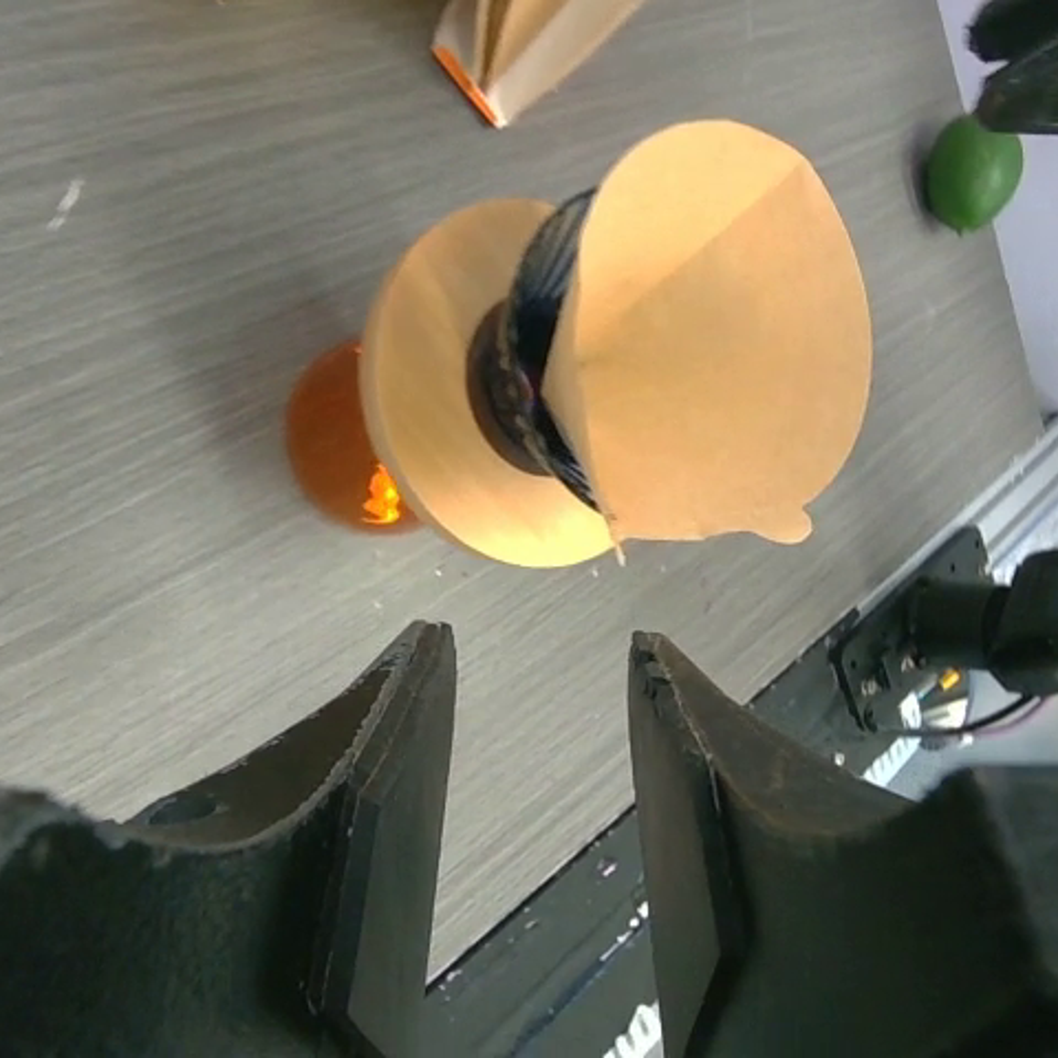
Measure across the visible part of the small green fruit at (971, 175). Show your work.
Actual size ≈ 6.4 cm
Edge pixels: (931, 155), (1010, 195)
Size in the image = √((1010 − 931)² + (195 − 155)²) = 89 px
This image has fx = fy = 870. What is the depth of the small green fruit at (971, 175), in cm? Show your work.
Distance = focal length × actual size / size in the image = 870 × 6.4 / 89 = 62.6 cm
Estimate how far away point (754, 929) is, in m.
0.06
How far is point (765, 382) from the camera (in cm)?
24.2
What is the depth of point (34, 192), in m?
0.32
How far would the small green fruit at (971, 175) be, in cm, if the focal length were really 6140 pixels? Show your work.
Distance = focal length × actual size / size in the image = 6140 × 6.4 / 89 = 441.5 cm
